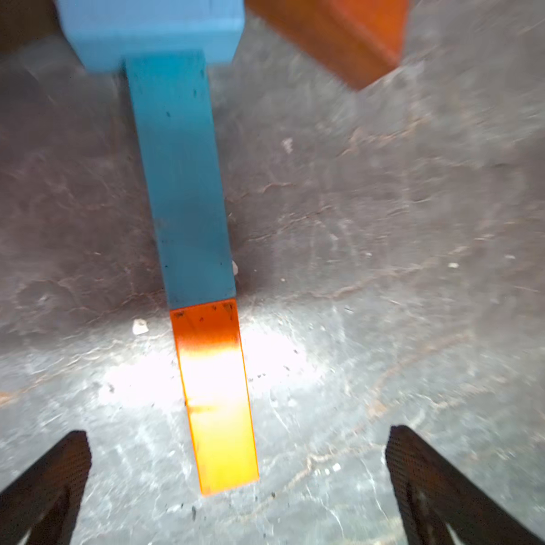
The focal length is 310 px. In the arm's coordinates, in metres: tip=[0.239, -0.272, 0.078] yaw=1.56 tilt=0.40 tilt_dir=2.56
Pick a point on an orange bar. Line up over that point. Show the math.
Orange bar: at (217, 401)
Spot straight below the gripper: (217, 373)
Error right in the image: about -0.001 m
Error up in the image: about -0.013 m
Image right, in the arm's axes = (cos(yaw), sin(yaw)) = (cos(1.56), sin(1.56)) = (0.011, 1.000)
Image up, in the arm's axes = (-sin(yaw), cos(yaw)) = (-1.000, 0.011)
Move = error right * image right + error up * image up = -0.001 * (0.011, 1.000) + (-0.013) * (-1.000, 0.011) = (0.013, -0.001) m
Target = tip + move = (0.239, -0.272) + (0.013, -0.001) = (0.252, -0.273) m
Length of the move = sqrt(0.013^2 + (-0.001)^2) = 0.013 m
Lined up to begin with (within 0.02 m)? 0.013 < 0.02, so yes
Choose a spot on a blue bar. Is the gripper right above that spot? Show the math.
Blue bar: at (183, 189)
Spot straight below the gripper: (217, 373)
Error right in the image: about -0.013 m
Error up in the image: about 0.077 m
Image right, in the arm's axes = (cos(yaw), sin(yaw)) = (cos(1.56), sin(1.56)) = (0.011, 1.000)
Image up, in the arm's axes = (-sin(yaw), cos(yaw)) = (-1.000, 0.011)
Move = error right * image right + error up * image up = -0.013 * (0.011, 1.000) + 0.077 * (-1.000, 0.011) = (-0.077, -0.012) m
Target = tip + move = (0.239, -0.272) + (-0.077, -0.012) = (0.162, -0.284) m
Length of the move = sqrt((-0.077)^2 + (-0.012)^2) = 0.078 m
Lined up (within 0.02 m)? 0.078 >= 0.02, so no
